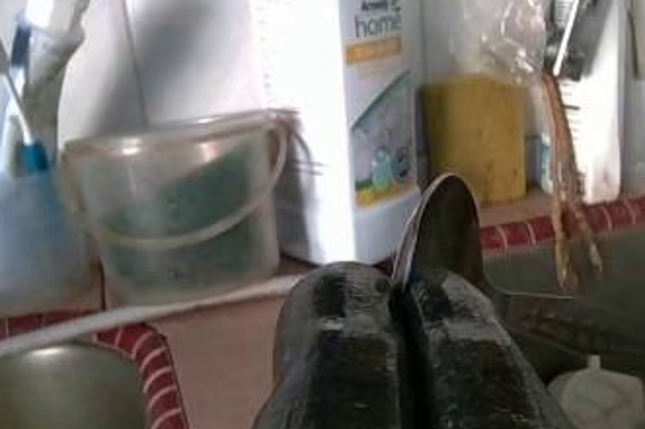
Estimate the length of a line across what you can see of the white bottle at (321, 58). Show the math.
Real size ≈ 9.1 cm
Opposite edges: (259, 61), (417, 54)
Apparent size = √((417 - 259)² + (61 - 54)²) = 158 px
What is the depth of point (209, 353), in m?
0.384
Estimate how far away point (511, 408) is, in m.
0.066
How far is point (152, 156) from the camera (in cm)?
39.2
